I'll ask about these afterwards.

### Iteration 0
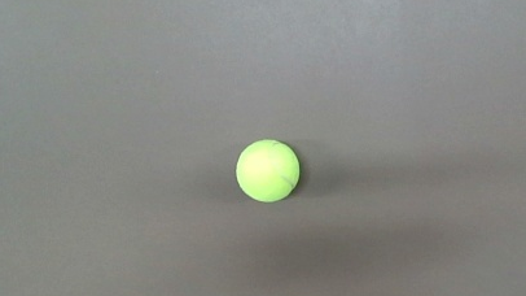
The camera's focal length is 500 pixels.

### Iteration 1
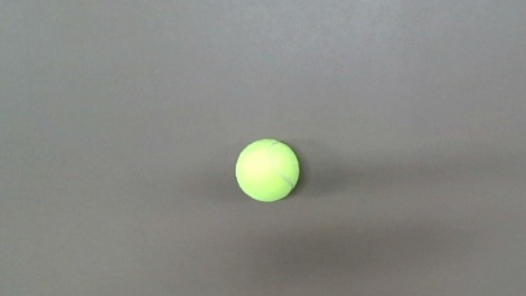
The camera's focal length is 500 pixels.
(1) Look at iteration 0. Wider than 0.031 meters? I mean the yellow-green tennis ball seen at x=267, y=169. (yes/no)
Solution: Yes.
